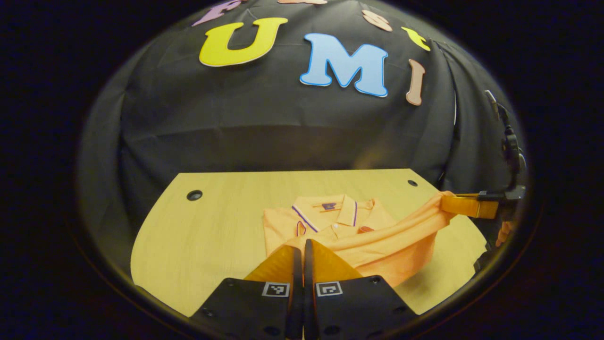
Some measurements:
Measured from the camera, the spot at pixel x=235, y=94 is 44.6 cm away.
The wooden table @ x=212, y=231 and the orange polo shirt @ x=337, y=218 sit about 32.2 cm from each other.
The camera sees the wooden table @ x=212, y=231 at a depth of 29.7 cm.
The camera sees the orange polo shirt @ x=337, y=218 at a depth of 36.7 cm.
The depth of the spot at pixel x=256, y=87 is 45.3 cm.
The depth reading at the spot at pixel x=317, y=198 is 44.1 cm.
